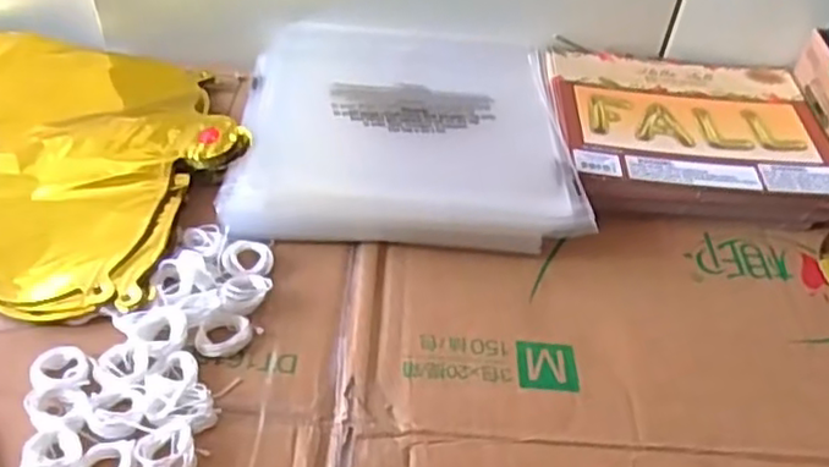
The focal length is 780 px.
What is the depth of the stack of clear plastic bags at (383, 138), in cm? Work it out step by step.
Edges: (215, 202), (596, 222)
Actual size ~ 27.3 cm
Size in pixels = sqrt((596 - 215)**2 + (222 - 202)**2) = 382 px
Depth = focal length * actual size / size in pixels = 780 * 27.3 / 382 = 55.7 cm
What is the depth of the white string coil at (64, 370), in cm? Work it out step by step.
Edges: (29, 372), (91, 364)
Actual size ~ 3.2 cm
Size in pixels = sqrt((91 - 29)**2 + (372 - 364)**2) = 63 px
Depth = focal length * actual size / size in pixels = 780 * 3.2 / 63 = 39.6 cm
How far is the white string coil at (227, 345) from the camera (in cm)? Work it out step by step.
Edges: (194, 335), (253, 335)
Actual size ~ 3.2 cm
Size in pixels = 253 - 194 = 59 px
Depth = focal length * actual size / size in pixels = 780 * 3.2 / 59 = 42.3 cm
